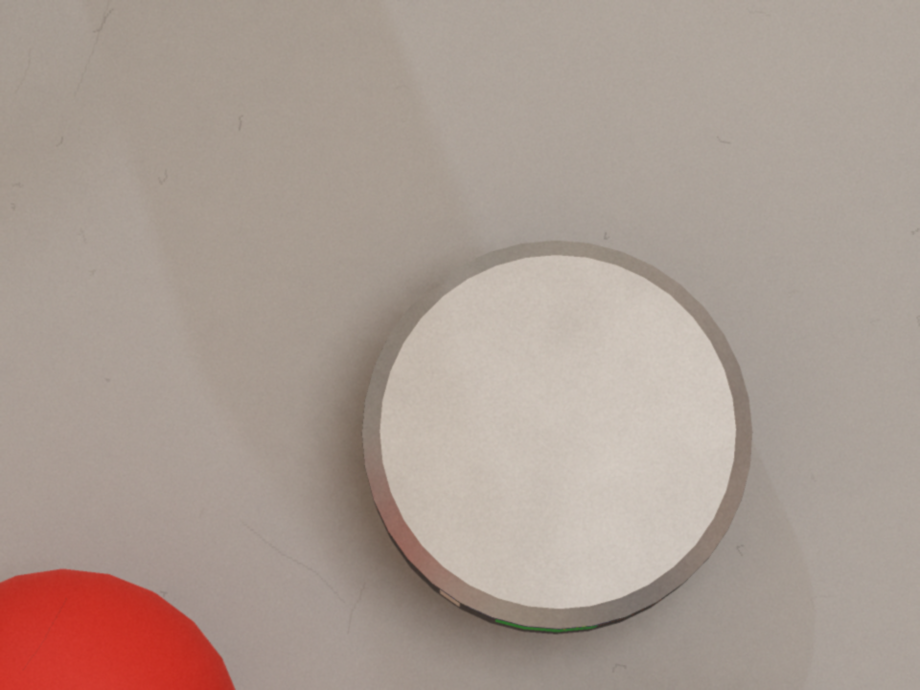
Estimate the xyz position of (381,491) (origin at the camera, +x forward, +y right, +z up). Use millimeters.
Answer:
(630, -17, -32)

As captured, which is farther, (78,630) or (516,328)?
(516,328)

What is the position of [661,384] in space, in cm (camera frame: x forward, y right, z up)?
(63.1, 4.4, -0.9)

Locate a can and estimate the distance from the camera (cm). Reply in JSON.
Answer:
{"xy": [556, 436], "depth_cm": 62.9}

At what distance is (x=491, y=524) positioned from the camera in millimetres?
627

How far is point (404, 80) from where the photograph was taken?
677 millimetres

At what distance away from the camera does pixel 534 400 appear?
630 millimetres

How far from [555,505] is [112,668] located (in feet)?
0.337

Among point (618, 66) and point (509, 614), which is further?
point (618, 66)

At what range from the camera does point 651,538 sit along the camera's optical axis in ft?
2.054

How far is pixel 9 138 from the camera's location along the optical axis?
67.5cm

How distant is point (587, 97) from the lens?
676 millimetres

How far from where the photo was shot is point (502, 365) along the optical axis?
24.86 inches

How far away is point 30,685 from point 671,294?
0.162 meters

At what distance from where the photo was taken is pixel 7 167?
0.674 meters

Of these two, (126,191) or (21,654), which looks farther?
(126,191)

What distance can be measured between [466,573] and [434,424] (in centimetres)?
3.3
